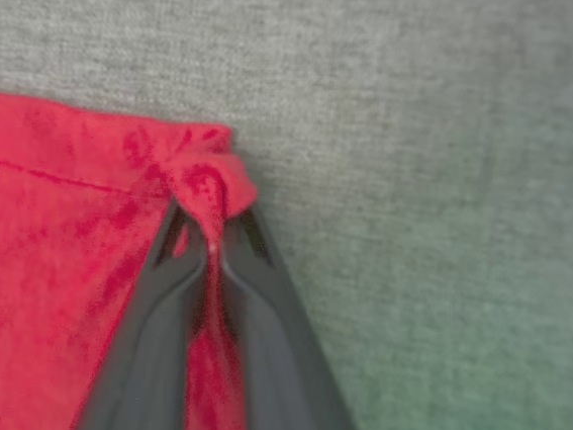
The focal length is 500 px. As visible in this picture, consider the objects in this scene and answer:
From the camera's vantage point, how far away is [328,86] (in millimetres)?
91

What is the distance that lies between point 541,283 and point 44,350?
92 mm

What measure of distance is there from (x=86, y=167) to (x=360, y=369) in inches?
2.51

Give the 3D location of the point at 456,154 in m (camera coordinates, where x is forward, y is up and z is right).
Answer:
(0.091, 0.011, 0.029)

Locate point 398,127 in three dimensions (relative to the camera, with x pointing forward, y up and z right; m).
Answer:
(0.091, 0.016, 0.020)

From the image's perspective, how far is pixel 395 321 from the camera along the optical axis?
9.4cm

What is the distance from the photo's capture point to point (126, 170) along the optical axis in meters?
0.09

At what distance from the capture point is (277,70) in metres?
0.09

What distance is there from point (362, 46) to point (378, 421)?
0.221ft

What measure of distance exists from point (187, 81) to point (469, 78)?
5.1 centimetres

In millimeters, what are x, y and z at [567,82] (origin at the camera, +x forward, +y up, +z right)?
(89, 23, 47)

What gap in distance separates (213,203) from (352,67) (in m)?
0.04

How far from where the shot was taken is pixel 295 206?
93 mm

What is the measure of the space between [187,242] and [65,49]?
0.05m

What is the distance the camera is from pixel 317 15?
0.298ft

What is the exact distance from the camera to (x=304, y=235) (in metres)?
0.09

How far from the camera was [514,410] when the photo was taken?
0.09 meters

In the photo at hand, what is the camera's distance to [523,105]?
9.0 centimetres
